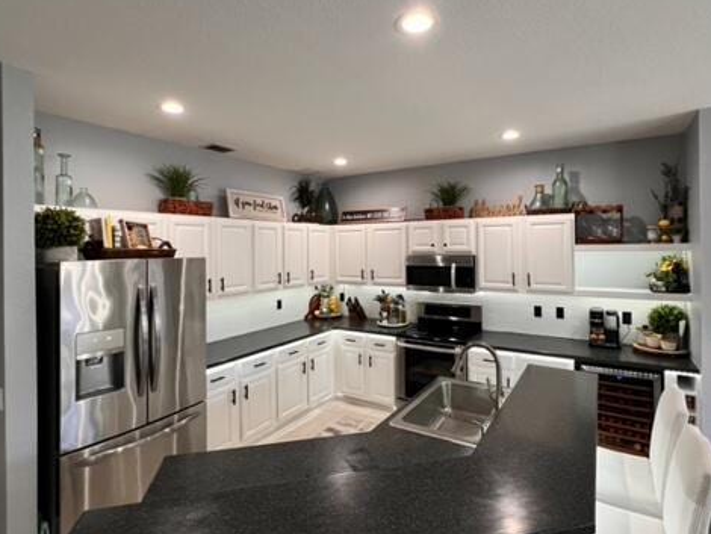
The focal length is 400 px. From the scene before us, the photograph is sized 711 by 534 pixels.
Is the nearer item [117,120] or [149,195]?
[117,120]

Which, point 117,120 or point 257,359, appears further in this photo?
point 257,359

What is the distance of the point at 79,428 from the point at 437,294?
3438 millimetres

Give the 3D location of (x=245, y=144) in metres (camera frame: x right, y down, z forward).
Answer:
(-0.99, -1.12, 3.62)

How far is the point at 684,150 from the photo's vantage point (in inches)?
127

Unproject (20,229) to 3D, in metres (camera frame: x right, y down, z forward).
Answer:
(-1.70, -0.20, 2.09)

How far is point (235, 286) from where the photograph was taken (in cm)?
382

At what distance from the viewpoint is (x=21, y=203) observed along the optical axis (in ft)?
6.84

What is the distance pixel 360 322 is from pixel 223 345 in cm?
166

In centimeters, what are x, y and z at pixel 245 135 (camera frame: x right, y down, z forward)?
(-91, -110, 333)

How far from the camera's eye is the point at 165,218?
326 cm

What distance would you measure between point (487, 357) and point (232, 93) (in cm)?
307

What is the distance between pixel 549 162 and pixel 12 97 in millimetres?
4117

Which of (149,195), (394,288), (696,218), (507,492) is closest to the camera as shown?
(507,492)

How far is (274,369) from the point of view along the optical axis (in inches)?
154

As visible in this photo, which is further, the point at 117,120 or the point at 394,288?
the point at 394,288

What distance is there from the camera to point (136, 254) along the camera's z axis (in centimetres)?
265

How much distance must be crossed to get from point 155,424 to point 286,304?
239 centimetres

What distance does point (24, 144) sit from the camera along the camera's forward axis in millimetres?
2086

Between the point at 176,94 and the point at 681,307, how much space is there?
4188 millimetres

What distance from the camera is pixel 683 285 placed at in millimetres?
3142

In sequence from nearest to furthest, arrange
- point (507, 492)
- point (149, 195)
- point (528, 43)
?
point (507, 492) < point (528, 43) < point (149, 195)

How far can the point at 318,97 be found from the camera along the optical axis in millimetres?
2480
